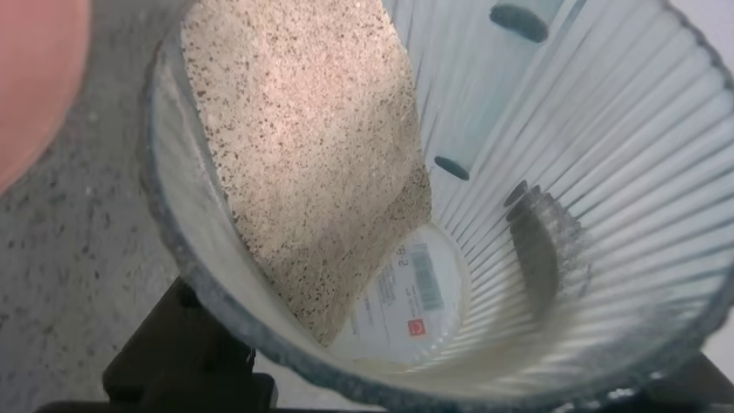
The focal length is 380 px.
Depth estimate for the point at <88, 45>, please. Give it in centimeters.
I'd estimate 16 cm.
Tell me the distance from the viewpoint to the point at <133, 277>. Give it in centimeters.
I'd say 19 cm.
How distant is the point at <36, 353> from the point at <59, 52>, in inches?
I get 5 in.
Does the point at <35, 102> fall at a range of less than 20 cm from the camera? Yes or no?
yes
